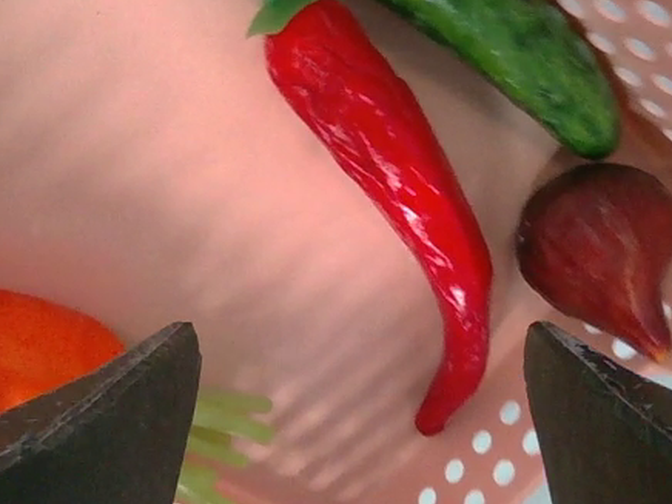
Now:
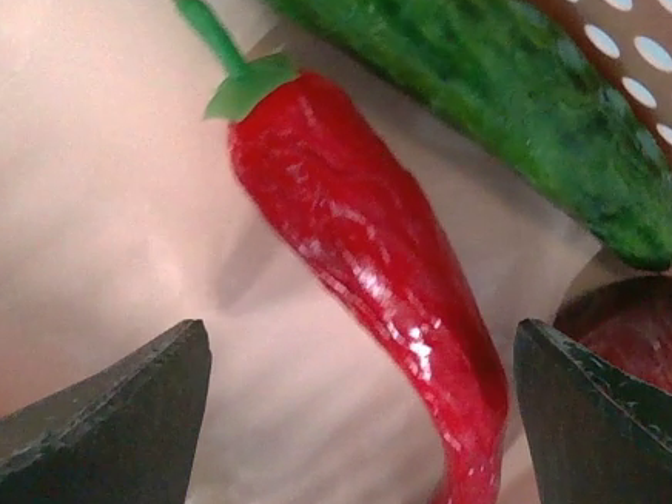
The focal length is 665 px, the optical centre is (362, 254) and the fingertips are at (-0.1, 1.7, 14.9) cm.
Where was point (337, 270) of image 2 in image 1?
[355, 151]
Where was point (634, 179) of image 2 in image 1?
[574, 74]
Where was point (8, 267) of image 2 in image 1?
[92, 169]
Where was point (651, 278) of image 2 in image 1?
[597, 165]
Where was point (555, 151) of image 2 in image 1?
[511, 51]
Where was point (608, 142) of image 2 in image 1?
[550, 43]
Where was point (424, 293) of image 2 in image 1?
[424, 176]
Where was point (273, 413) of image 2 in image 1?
[304, 296]
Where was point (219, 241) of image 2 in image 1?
[261, 137]
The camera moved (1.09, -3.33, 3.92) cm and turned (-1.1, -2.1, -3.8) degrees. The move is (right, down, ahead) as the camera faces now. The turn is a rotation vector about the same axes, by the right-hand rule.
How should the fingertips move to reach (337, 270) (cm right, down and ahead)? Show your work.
In image 1: (355, 151)
Lens distortion: small
Corrected for the turn = (355, 151) rotated by (1.1, 2.1, 3.8) degrees = (387, 138)
Parallax in y = 138 − 270 = -132 px
Pixels from centre = 138 − 254 = -116 px
Depth = (focal length × move down − pixels from centre × move ahead) / parallax = (665 × (-3.33) − (-116) × 3.92) / (-132) = (-2214.45 − (-454.72)) / (-132) = -1759.73 / (-132) = 13.3 cm
Right of the camera = (x − centre x) × depth / focal length = (337 − 362) × 13.3 / 665 = -0.5 cm
Down from the camera = (y − centre y) × depth / focal length = (270 − 254) × 13.3 / 665 = 0.3 cm
Offset = (right, down, depth) − fingertips = (-0.5, 0.3, 13.3) − (-0.1, 1.7, 14.9) = (-0.4, -1.4, -1.6) cm
Between the fingers? no
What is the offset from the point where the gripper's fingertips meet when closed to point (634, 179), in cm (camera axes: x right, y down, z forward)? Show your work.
In image 1: (574, 74)
Lens distortion: small
Corrected for the turn = (574, 74) rotated by (1.1, 2.1, 3.8) degrees = (615, 73)
Parallax in y = 73 − 179 = -106 px
Pixels from centre = 73 − 254 = -181 px
Depth = (focal length × move down − pixels from centre × move ahead) / parallax = (665 × (-3.33) − (-181) × 3.92) / (-106) = (-2214.45 − (-709.52)) / (-106) = -1504.93 / (-106) = 14.2 cm
Right of the camera = (x − centre x) × depth / focal length = (634 − 362) × 14.2 / 665 = 5.8 cm
Down from the camera = (y − centre y) × depth / focal length = (179 − 254) × 14.2 / 665 = -1.6 cm
Offset = (right, down, depth) − fingertips = (5.8, -1.6, 14.2) − (-0.1, 1.7, 14.9) = (5.9, -3.3, -0.7) cm
Between the fingers? no
